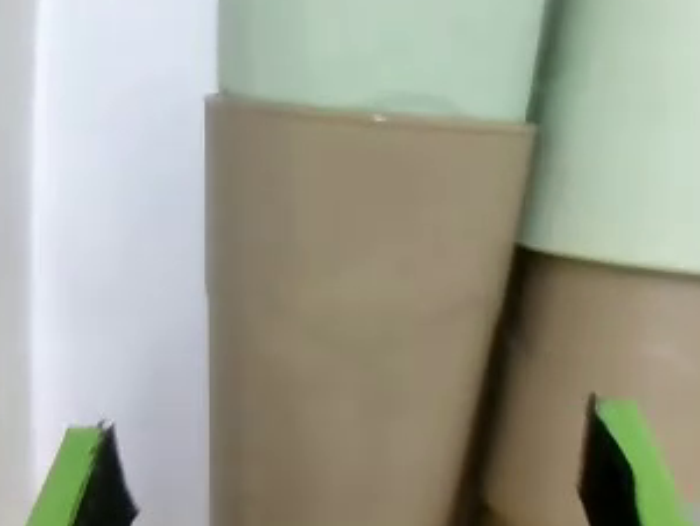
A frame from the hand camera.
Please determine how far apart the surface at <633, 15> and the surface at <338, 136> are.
3.3 inches
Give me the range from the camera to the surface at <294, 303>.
7.7 inches
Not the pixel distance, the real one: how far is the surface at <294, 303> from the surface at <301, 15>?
2.6 inches
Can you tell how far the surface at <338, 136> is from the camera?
7.1 inches
